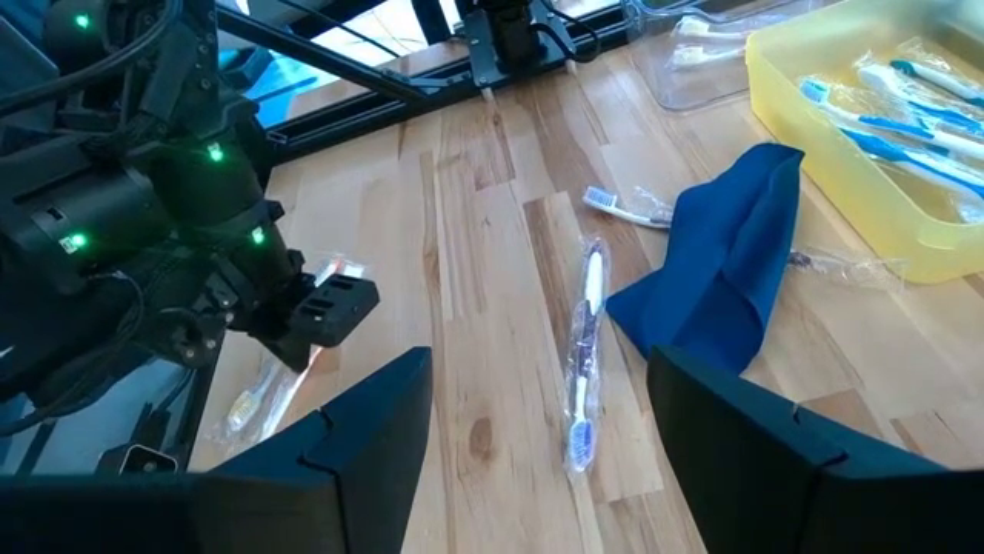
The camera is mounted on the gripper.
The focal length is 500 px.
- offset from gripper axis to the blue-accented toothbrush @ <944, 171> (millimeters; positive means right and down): [+290, -5]
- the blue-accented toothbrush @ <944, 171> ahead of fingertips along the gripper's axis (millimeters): 244
